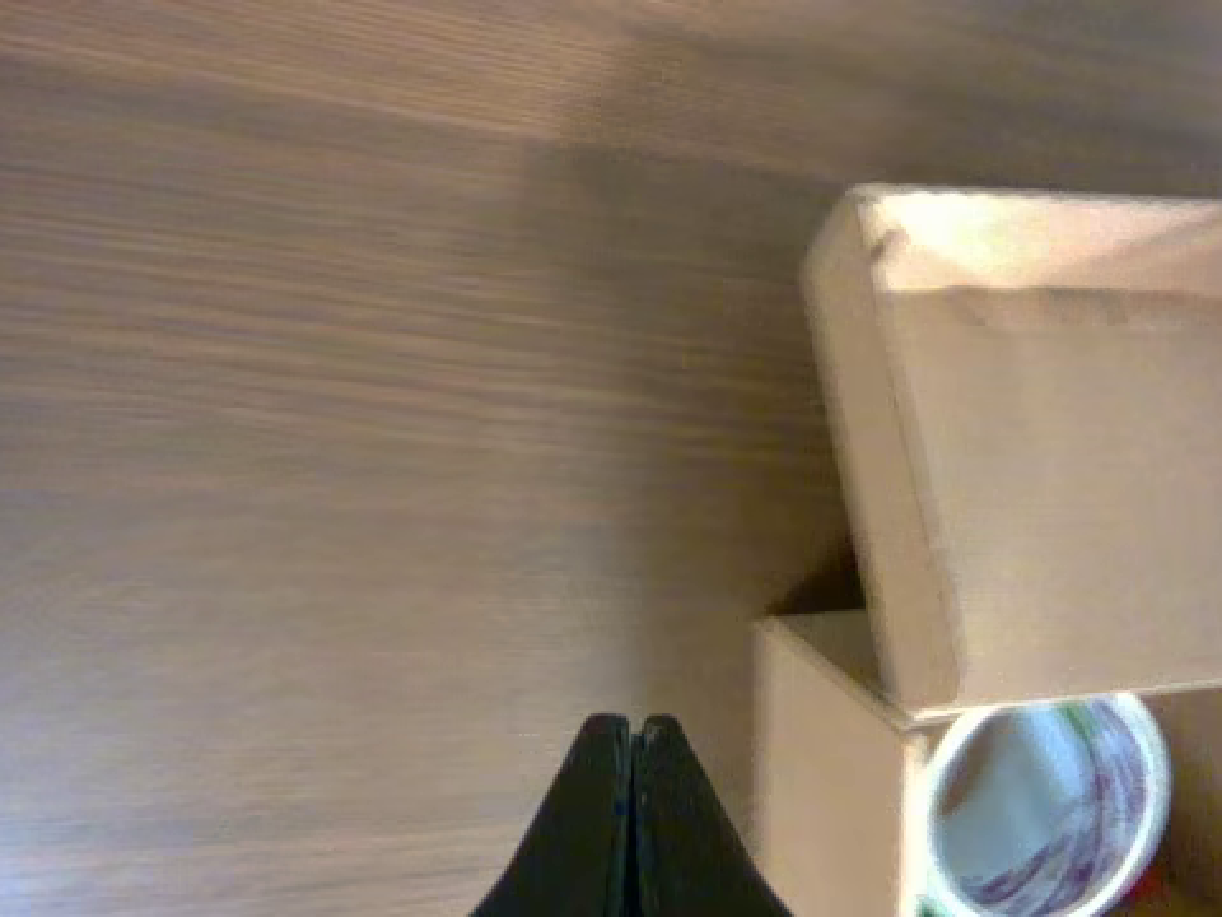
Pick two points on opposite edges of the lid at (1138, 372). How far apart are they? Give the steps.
Physical span ≈ 14.0 cm
Endpoints: (1120, 200), (1171, 686)
Apparent span = √((1171 - 1120)² + (686 - 200)²) = 489 px
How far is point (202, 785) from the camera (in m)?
0.273
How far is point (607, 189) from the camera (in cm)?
28.2
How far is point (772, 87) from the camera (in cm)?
29.0
